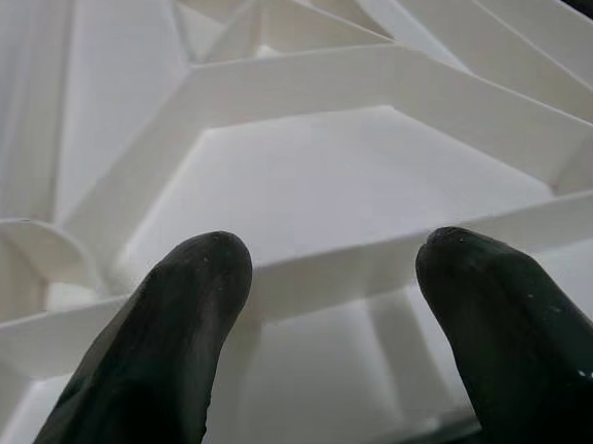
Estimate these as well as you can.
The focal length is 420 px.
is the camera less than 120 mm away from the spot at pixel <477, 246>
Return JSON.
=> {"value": true}
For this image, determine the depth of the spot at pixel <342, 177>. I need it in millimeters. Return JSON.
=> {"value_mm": 179}
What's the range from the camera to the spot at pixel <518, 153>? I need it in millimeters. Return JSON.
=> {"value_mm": 188}
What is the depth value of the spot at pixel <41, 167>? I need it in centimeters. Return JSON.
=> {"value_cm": 16.2}
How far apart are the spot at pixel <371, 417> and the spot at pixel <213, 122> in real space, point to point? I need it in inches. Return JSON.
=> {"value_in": 5.6}
